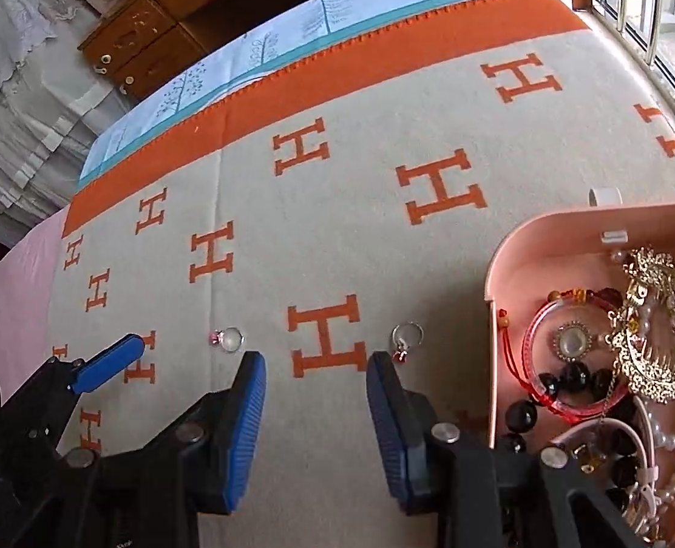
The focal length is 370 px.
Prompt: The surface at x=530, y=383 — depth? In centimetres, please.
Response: 13.9

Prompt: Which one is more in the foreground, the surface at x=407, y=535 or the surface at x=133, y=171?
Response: surface at x=407, y=535

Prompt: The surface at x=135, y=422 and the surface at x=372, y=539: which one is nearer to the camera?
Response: surface at x=372, y=539

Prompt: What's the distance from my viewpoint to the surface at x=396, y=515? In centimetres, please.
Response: 15.9

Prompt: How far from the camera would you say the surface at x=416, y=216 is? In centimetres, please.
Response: 21.2

